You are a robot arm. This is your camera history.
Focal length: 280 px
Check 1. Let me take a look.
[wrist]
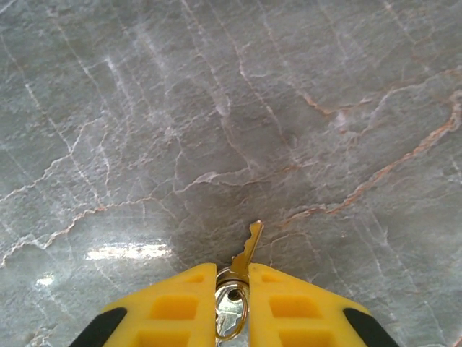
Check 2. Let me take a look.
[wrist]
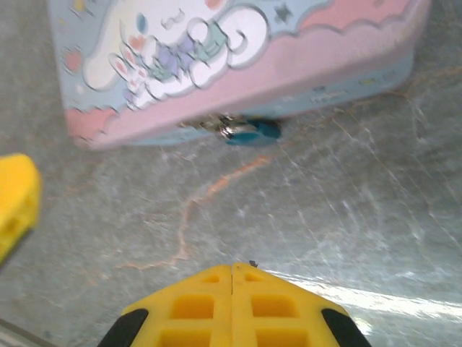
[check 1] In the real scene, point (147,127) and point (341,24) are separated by 6.4 cm, point to point.
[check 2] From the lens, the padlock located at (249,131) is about 14.7 cm away.
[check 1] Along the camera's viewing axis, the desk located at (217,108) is 8.5 cm out.
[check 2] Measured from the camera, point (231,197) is 19.5 cm away.
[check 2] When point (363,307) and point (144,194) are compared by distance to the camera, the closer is point (363,307).
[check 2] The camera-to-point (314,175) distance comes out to 16.4 cm.
